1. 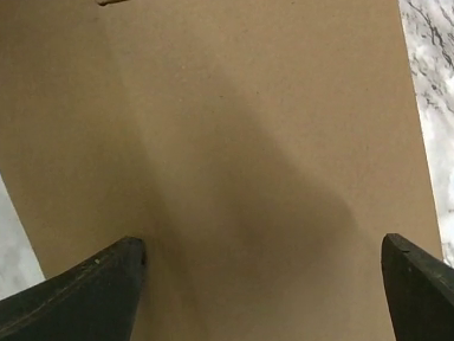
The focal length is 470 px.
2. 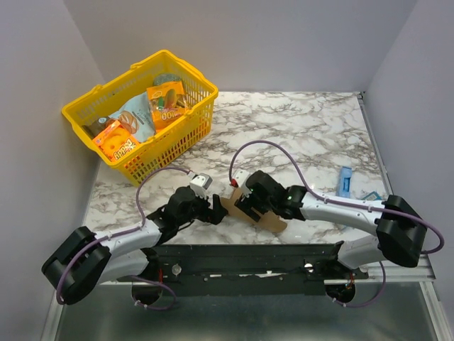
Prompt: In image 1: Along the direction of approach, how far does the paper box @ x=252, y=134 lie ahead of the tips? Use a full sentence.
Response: Projected onto the approach axis, the distance from the fingertips to the paper box @ x=252, y=134 comes to 29 millimetres.

